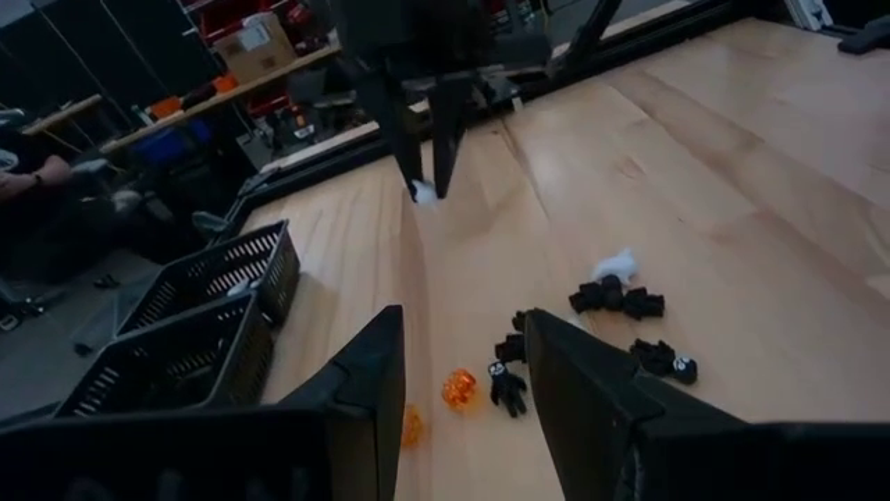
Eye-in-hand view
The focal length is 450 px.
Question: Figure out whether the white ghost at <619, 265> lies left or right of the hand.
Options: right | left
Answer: right

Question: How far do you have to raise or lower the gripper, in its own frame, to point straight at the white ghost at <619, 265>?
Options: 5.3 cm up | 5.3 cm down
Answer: 5.3 cm down

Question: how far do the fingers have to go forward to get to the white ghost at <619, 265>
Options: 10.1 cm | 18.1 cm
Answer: 18.1 cm

